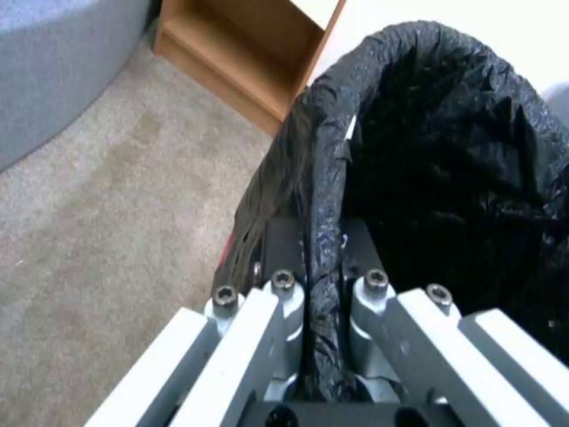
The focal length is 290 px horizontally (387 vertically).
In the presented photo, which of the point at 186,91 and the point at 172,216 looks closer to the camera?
the point at 172,216

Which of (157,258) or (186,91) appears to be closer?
(157,258)

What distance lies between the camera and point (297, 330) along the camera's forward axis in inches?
3.41

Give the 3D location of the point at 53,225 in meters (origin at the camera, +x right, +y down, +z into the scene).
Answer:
(-0.346, 0.016, 0.432)

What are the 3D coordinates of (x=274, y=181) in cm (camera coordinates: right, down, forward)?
(-0.5, -1.0, 13.8)

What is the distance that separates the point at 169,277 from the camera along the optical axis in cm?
48.6

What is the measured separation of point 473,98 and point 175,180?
1.771 feet

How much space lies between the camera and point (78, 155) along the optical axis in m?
0.512

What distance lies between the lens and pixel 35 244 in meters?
0.408

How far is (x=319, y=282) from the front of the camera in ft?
0.295

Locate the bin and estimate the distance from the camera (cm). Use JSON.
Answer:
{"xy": [451, 149], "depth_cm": 20.4}

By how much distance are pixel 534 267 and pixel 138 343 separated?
45.4 centimetres

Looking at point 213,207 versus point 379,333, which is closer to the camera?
point 379,333

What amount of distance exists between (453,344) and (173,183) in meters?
0.594

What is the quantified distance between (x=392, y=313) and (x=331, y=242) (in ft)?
0.083

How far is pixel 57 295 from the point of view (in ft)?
1.281

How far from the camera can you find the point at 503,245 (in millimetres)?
221

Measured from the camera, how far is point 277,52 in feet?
3.370
